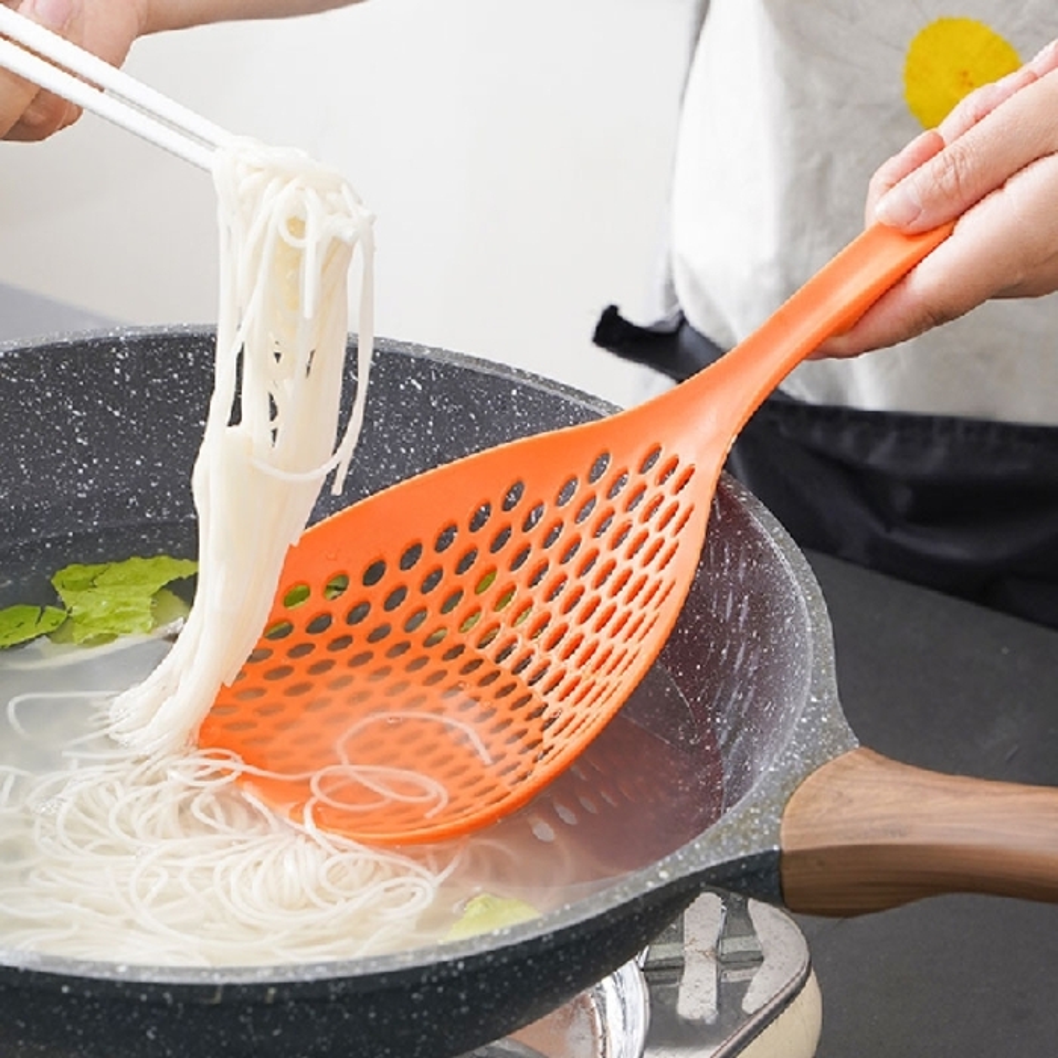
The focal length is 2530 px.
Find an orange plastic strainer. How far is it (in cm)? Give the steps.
Pixel: (507, 596)
Edge pixels: (265, 795), (948, 233)
Apparent span = sqrt((948 - 265)^2 + (795 - 233)^2) = 884 px
Actual span: about 27.4 cm
Depth = focal length * actual span / apparent span = 2530 * 27.4 / 884 = 78.4 cm
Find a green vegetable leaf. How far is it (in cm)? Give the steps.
Pixel: (117, 596)
Edge pixels: (68, 611), (197, 567)
Apparent span = sqrt((197 - 68)^2 + (611 - 567)^2) = 136 px
Actual span: about 4.5 cm
Depth = focal length * actual span / apparent span = 2530 * 4.5 / 136 = 83.7 cm
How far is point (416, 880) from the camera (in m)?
0.74
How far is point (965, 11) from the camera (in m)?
0.90
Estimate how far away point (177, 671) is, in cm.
79.1
